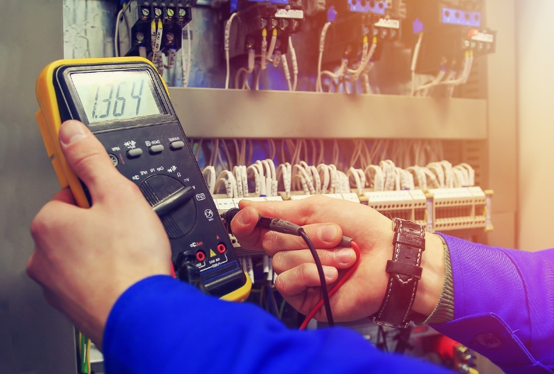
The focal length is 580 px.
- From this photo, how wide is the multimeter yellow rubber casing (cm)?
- around 8.7 cm
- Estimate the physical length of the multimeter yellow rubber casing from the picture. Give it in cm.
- around 20.1 cm
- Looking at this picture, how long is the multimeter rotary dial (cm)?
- around 4.5 cm
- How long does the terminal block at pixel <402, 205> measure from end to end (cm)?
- around 7.1 cm
